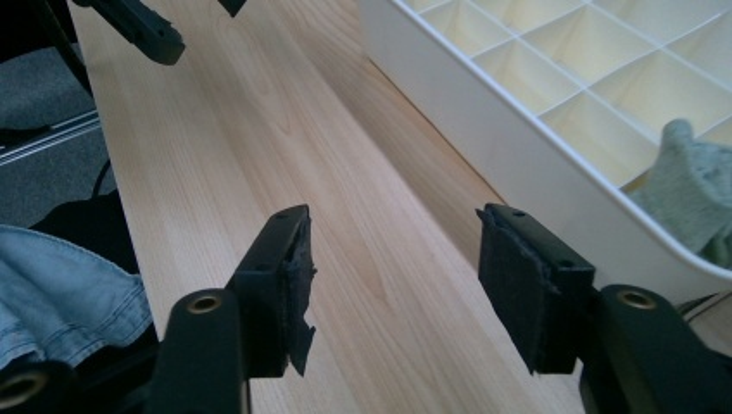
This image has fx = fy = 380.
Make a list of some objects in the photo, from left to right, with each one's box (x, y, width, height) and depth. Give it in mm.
1. white plastic compartment box: [359, 0, 373, 304], 211 mm
2. grey-green sock: [630, 119, 102, 150], 154 mm

